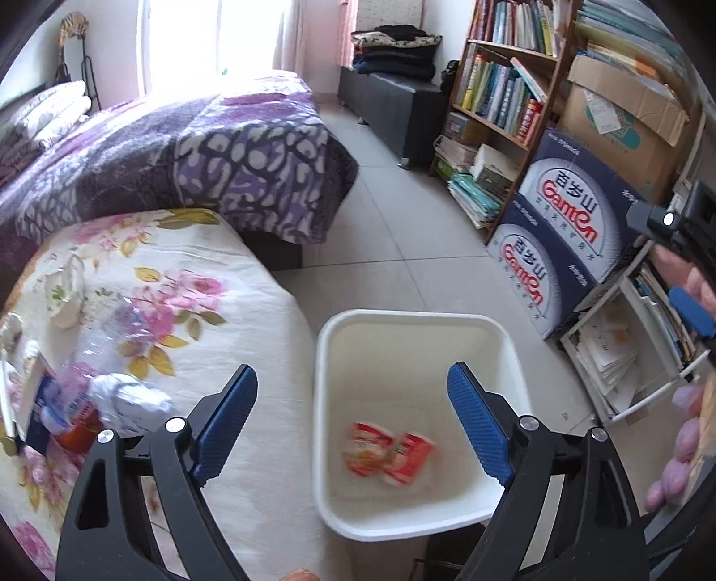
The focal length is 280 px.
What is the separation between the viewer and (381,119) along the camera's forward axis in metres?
1.195

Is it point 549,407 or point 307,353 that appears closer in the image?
point 307,353

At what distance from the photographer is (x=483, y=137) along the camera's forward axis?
867mm

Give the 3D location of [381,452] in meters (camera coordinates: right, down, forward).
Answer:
(0.047, 0.250, 0.387)

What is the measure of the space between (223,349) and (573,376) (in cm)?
81.8

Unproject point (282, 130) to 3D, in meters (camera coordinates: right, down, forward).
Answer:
(-0.125, -0.293, 0.413)

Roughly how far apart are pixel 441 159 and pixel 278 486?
1211 millimetres

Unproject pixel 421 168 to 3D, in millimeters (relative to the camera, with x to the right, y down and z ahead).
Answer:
(325, -606, 1180)

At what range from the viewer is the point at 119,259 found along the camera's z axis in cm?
28.5

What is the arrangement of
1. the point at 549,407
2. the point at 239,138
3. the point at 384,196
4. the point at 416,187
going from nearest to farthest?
the point at 239,138 < the point at 549,407 < the point at 384,196 < the point at 416,187

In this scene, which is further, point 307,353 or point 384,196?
point 384,196

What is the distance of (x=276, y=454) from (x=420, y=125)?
117.2 centimetres

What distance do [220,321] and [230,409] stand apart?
205mm

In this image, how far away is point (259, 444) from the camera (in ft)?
0.641

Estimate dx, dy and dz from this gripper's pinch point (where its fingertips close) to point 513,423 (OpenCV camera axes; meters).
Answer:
(0.050, 0.005, -0.063)

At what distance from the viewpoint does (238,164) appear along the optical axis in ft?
1.334

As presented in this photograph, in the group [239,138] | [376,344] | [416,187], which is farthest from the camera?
[416,187]

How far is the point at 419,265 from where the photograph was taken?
2.439ft

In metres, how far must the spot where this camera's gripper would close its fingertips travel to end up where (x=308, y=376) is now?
0.137

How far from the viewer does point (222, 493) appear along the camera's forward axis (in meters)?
0.162

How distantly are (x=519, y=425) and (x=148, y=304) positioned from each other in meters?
0.345

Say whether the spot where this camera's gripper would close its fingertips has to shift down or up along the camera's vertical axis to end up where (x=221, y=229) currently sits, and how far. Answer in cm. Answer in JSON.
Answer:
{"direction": "up", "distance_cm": 14.1}

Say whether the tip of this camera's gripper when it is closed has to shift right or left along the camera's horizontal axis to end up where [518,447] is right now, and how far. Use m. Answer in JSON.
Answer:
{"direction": "right", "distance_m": 0.048}

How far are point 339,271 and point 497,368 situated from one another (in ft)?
1.542

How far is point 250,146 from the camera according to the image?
0.403m

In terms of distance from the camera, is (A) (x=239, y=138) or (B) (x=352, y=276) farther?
(B) (x=352, y=276)

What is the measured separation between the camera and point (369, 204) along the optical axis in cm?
91.1
